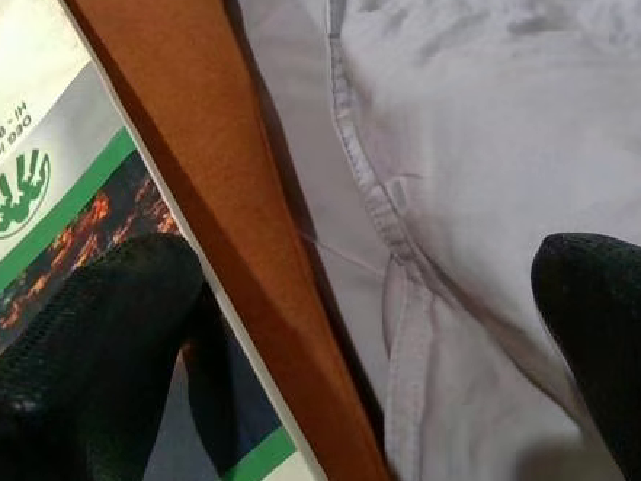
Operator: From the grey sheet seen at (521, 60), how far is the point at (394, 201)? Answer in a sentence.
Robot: Measured in 3D, the distance from the grey sheet seen at (521, 60) to the point at (394, 201) is 5.9 cm.
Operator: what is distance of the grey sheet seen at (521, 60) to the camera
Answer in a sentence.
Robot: The camera depth at the grey sheet seen at (521, 60) is 17.1 cm.
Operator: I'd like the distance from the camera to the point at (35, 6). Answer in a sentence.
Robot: As far as I can tell, the point at (35, 6) is 17.3 cm from the camera.
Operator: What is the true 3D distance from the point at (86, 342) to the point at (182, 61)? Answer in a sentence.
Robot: The distance separating the point at (86, 342) and the point at (182, 61) is roughly 11.6 cm.
